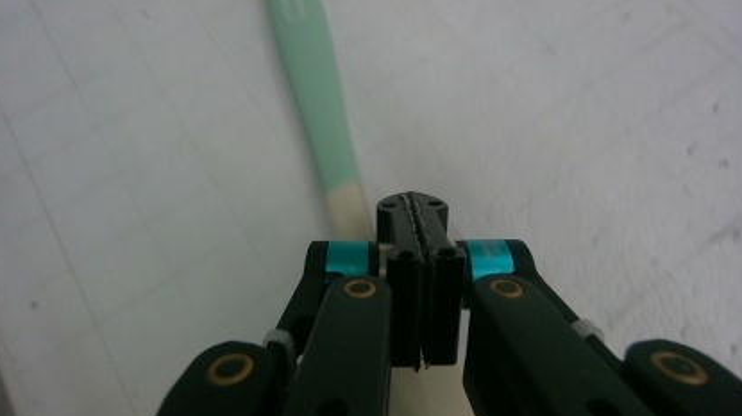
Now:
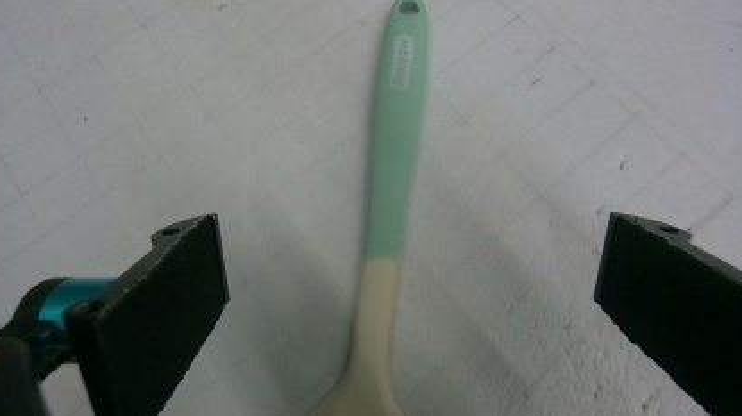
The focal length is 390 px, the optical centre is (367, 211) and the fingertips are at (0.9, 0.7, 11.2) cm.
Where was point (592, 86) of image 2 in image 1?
[685, 26]
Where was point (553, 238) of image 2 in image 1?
[640, 171]
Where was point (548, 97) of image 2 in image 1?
[638, 33]
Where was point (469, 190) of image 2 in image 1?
[554, 117]
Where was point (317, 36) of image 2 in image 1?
out of view
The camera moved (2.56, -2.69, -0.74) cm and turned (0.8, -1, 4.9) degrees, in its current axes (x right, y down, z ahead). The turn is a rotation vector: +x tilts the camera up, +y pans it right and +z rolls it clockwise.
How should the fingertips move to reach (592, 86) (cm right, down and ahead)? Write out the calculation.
In image 1: (685, 26)
Lens distortion: small
With the camera's turn undone = (685, 26) rotated by (-0.8, 1, -4.9) degrees = (677, 3)
Disparity in x = 677 - 592 = 85 px
Pixels from centre = 677 - 367 = 310 px
Depth = (focal length * move right - pixels from centre * move ahead) / disparity = (390 * 2.56 - 310 * (-0.74)) / 85 = (998.4 - (-229.4)) / 85 = 1227.8 / 85 = 14.4 cm
Right of the camera = (x - centre x) * depth / focal length = (592 - 367) * 14.4 / 390 = 8.3 cm
Down from the camera = (y - centre y) * depth / focal length = (86 - 211) * 14.4 / 390 = -4.6 cm
Offset = (right, down, depth) - fingertips = (8.3, -4.6, 14.4) - (0.9, 0.7, 11.2) = (7.4, -5.3, 3.2) cm
Would the fingertips close on that exact spot? no
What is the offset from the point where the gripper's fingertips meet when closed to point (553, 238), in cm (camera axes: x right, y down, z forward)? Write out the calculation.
In image 1: (640, 171)
Lens distortion: small
With the camera's turn undone = (640, 171) rotated by (-0.8, 1, -4.9) degrees = (646, 152)
Disparity in x = 646 - 553 = 93 px
Pixels from centre = 646 - 367 = 279 px
Depth = (focal length * move right - pixels from centre * move ahead) / disparity = (390 * 2.56 - 279 * (-0.74)) / 93 = (998.4 - (-206.46)) / 93 = 1204.86 / 93 = 13.0 cm
Right of the camera = (x - centre x) * depth / focal length = (553 - 367) * 13.0 / 390 = 6.2 cm
Down from the camera = (y - centre y) * depth / focal length = (238 - 211) * 13.0 / 390 = 0.9 cm
Offset = (right, down, depth) - fingertips = (6.2, 0.9, 13.0) - (0.9, 0.7, 11.2) = (5.3, 0.2, 1.8) cm
Would the fingertips close on that exact spot? no
